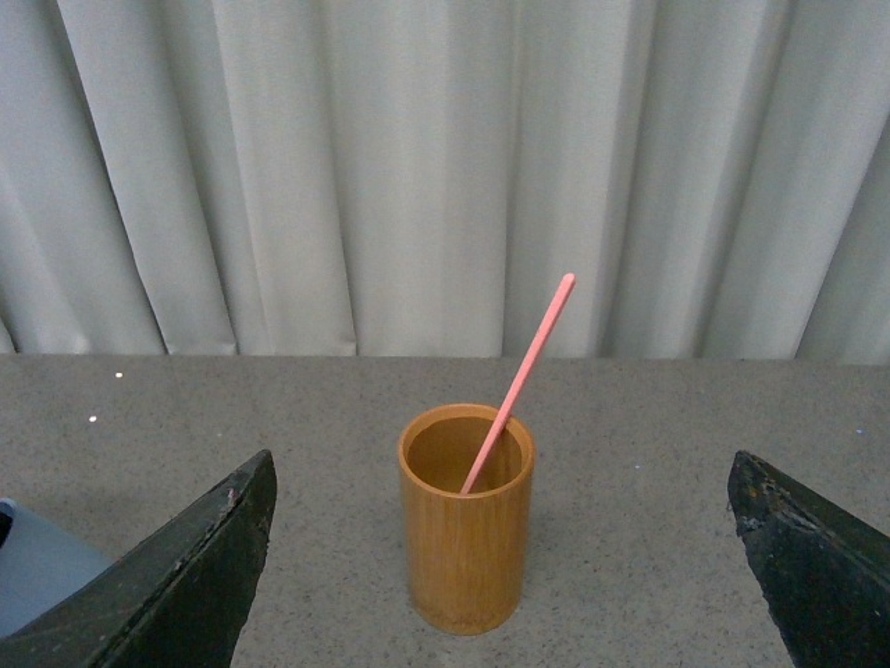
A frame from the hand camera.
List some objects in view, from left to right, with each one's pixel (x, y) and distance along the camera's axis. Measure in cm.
white curtain: [292, 177], 52.4 cm
orange-brown cup: [466, 553], 31.3 cm
pink straw: [568, 281], 32.0 cm

